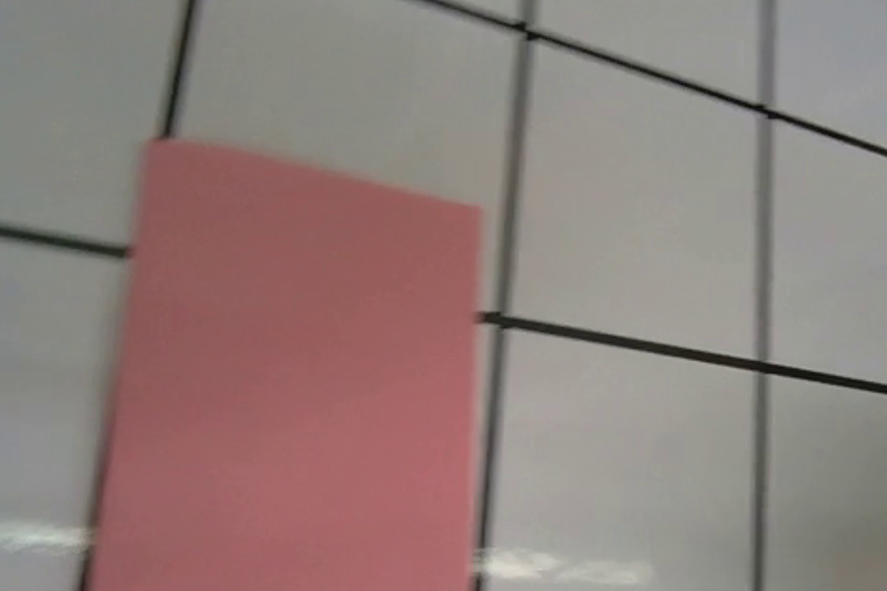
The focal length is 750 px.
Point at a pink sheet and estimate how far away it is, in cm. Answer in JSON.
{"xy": [289, 474], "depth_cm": 20.0}
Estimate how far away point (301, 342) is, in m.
0.21
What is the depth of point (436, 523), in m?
0.21
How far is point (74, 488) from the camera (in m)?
0.18
